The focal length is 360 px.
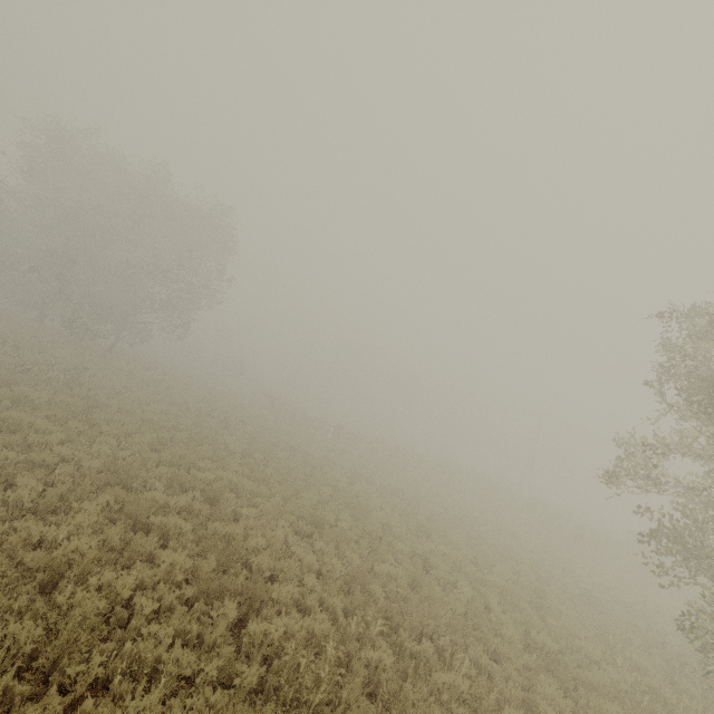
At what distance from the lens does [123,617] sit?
5691 mm

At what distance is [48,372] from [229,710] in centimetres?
1844

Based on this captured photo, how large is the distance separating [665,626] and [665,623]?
2.34ft

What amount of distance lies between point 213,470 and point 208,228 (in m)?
28.2

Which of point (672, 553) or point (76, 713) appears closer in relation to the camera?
point (76, 713)

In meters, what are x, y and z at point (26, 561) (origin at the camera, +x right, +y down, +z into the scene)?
(-5.44, 3.37, 5.87)

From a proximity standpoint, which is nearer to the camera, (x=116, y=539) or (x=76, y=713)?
(x=76, y=713)

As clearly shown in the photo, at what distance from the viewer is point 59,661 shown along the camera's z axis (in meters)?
4.60

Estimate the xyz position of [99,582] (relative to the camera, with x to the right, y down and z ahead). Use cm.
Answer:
(-407, 358, 565)

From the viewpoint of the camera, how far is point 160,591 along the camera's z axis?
6309mm

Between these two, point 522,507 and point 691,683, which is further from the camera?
point 522,507

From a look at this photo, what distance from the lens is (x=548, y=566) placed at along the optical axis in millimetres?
17312

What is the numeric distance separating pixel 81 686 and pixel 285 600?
354 centimetres

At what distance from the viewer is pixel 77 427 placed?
1241 cm

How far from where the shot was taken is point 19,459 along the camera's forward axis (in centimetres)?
853

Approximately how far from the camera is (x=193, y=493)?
406 inches

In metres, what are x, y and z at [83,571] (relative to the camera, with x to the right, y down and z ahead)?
(-4.56, 3.57, 5.94)

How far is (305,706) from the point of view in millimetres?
4902

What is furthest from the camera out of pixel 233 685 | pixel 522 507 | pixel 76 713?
pixel 522 507

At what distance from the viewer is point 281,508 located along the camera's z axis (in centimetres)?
1212

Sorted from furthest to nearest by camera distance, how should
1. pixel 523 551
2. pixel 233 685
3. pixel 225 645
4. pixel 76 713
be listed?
1. pixel 523 551
2. pixel 225 645
3. pixel 233 685
4. pixel 76 713
